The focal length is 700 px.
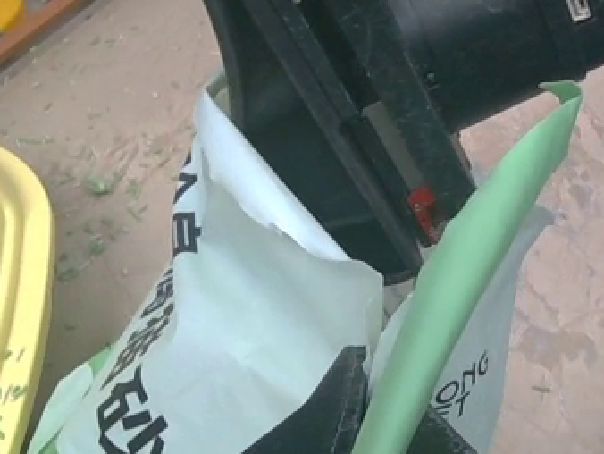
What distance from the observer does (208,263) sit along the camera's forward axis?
0.208 meters

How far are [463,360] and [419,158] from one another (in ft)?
0.167

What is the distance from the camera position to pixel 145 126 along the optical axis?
496 mm

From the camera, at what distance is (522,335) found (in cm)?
40.8

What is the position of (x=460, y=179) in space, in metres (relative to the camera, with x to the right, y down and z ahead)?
(0.040, -0.012, 0.174)

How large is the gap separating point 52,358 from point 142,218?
0.100 metres

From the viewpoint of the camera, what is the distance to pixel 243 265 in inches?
7.87

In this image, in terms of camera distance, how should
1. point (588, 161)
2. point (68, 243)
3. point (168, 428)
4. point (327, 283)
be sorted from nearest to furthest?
point (327, 283) < point (168, 428) < point (68, 243) < point (588, 161)

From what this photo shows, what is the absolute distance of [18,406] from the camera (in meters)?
0.296

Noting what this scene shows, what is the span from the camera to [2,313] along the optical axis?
0.312m

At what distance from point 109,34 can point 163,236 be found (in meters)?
0.189

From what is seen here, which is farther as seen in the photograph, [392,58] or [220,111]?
[220,111]

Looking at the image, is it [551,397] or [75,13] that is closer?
[551,397]

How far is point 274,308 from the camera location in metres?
0.191

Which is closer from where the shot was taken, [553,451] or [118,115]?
[553,451]

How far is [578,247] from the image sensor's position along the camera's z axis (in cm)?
44.6

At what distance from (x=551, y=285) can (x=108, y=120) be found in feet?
1.037

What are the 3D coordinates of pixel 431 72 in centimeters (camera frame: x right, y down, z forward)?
(3.1, -3.7, 16.5)

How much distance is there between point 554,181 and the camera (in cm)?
47.7

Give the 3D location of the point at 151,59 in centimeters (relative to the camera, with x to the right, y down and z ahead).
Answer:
(-10.8, -12.1, 53.2)

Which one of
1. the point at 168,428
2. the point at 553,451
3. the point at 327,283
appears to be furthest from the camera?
the point at 553,451

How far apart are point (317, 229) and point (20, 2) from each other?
43.0 cm

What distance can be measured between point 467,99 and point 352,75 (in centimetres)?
3.0
